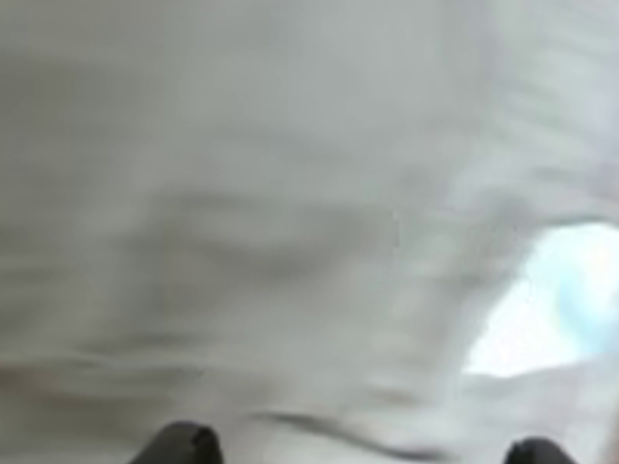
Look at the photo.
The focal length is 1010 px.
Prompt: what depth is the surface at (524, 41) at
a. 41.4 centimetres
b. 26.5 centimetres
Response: b

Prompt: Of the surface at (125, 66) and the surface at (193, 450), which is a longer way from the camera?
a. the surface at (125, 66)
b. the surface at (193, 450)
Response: a

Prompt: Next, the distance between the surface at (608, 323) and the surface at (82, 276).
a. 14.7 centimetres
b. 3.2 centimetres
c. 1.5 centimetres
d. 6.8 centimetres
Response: a

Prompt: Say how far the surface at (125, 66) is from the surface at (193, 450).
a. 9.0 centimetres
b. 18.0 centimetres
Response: b

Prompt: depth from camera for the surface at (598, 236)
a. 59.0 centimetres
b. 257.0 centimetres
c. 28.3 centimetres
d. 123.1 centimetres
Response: c

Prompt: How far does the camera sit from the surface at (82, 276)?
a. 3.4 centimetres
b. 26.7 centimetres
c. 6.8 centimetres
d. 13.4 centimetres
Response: b

